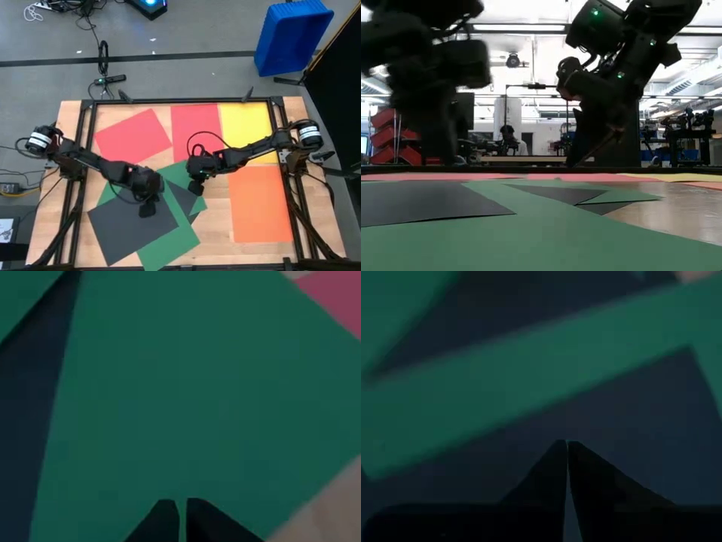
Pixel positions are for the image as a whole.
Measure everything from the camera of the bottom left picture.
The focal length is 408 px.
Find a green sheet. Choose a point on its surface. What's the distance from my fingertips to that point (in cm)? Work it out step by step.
Where the fingertips would meet: pixel (177, 516), depth ≈ 10.9 cm
Green sheet: pixel (214, 395), depth ≈ 14.0 cm
Forward = object depth - fingertip depth = 14.0 - 10.9 = 3.1 cm
Right of the fingertips ≈ 1.6 cm
Down from the fingertips ≈ -3.6 cm
Total distance = √(forward² + right² + down²) = √(3.1² + 1.6² + (-3.6)²) = 5.0 cm
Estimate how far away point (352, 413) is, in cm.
13.1
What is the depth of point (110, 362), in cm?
15.0
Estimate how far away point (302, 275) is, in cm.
14.5
